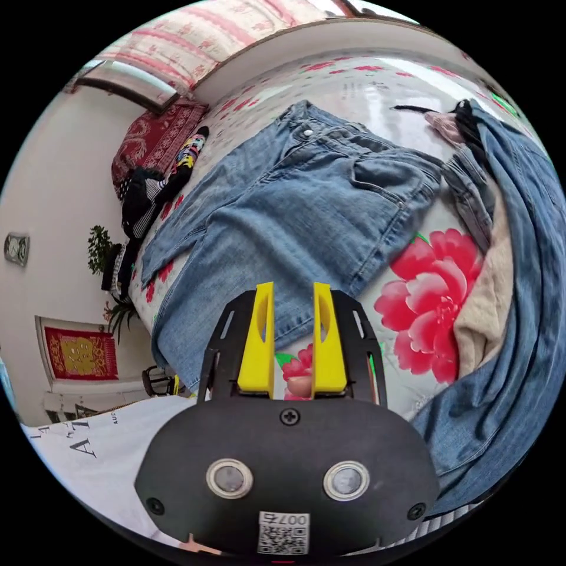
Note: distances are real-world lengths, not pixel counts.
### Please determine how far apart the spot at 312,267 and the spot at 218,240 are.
237 mm

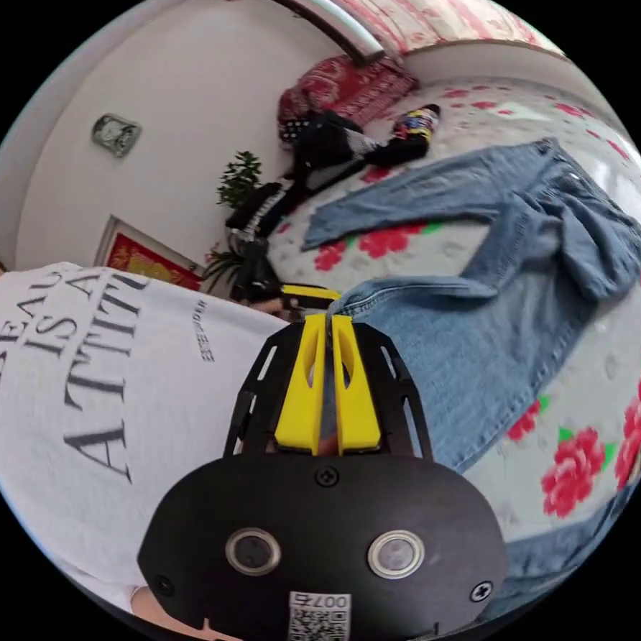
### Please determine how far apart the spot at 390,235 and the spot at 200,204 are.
1858 mm

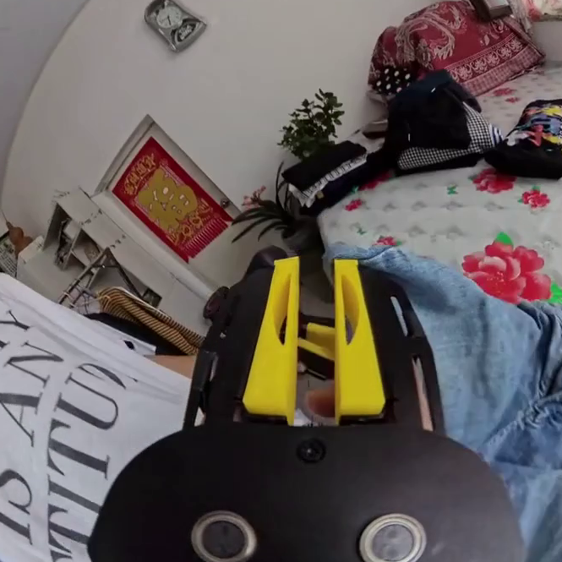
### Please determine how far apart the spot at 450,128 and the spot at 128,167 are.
2667 mm

